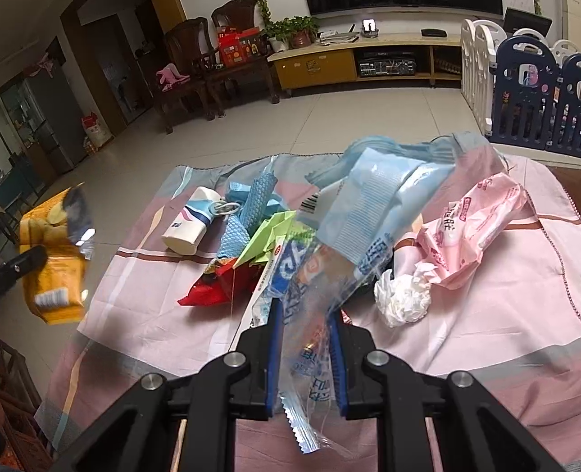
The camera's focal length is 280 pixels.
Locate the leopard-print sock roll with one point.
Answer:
leopard-print sock roll not visible
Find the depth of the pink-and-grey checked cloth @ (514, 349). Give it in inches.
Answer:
6
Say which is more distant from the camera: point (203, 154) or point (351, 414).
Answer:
point (203, 154)
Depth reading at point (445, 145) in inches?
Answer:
14
